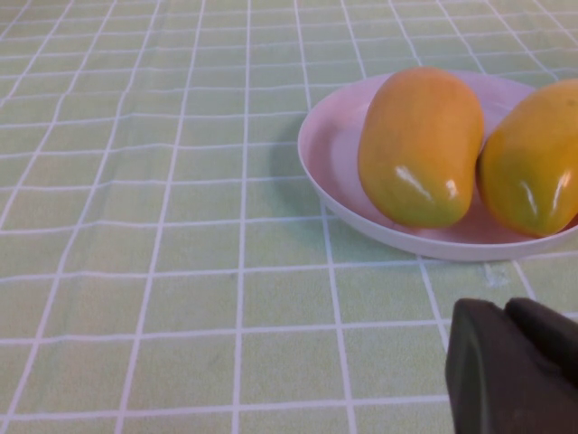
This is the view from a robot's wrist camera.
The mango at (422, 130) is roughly 6.4 centimetres across.
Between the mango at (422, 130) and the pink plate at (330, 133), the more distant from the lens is the pink plate.
